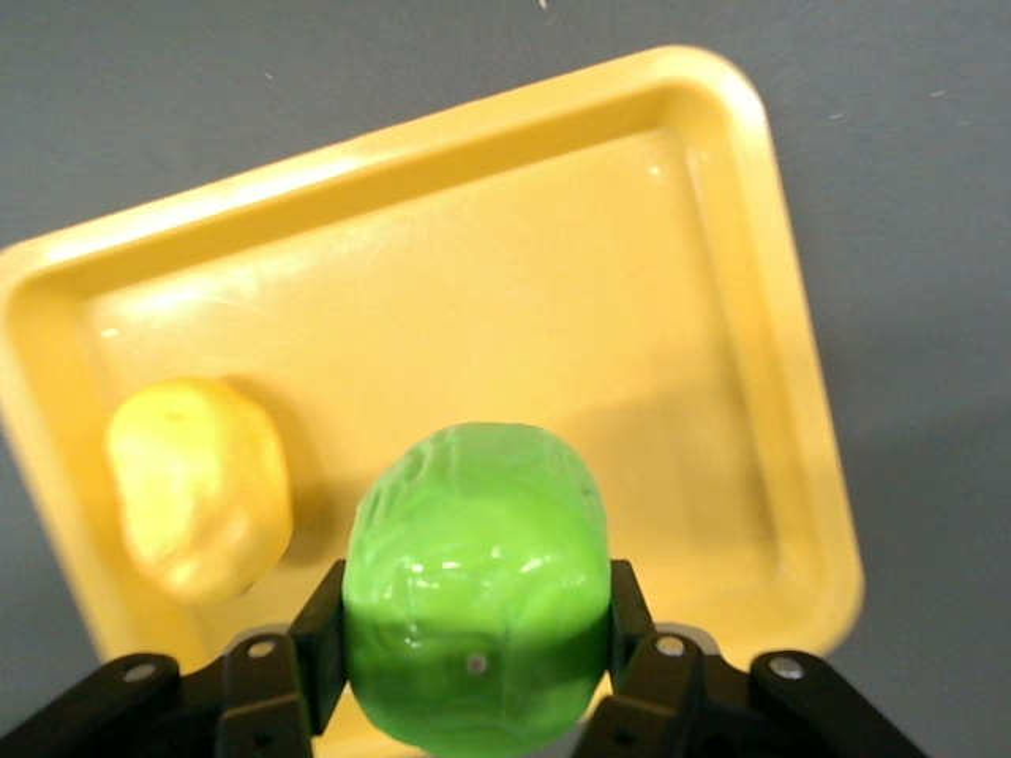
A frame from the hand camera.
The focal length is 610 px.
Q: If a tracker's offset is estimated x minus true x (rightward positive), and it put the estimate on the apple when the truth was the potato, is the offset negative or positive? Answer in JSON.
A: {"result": "positive"}
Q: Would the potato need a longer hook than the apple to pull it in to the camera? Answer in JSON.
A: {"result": "yes"}
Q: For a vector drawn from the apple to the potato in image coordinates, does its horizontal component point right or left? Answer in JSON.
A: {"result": "left"}
